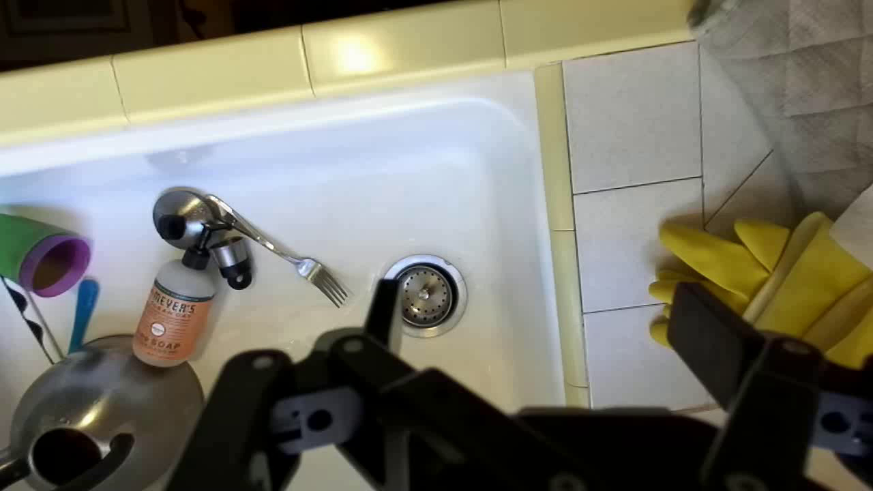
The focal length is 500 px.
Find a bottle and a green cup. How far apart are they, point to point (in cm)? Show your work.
Bottle: pixel (171, 326), depth ≈ 57.8 cm
Green cup: pixel (43, 251), depth ≈ 57.1 cm
Offset in the image plane ≈ 16.5 cm
Depth offset = 57.8 − 57.1 = 0.7 cm
Straight-line distance = √(offset in the image plane² + depth offset²) = √(16.5² + 0.7²) = 16.5 cm
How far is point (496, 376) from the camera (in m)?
0.643
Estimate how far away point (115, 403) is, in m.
0.562
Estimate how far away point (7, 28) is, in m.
1.491
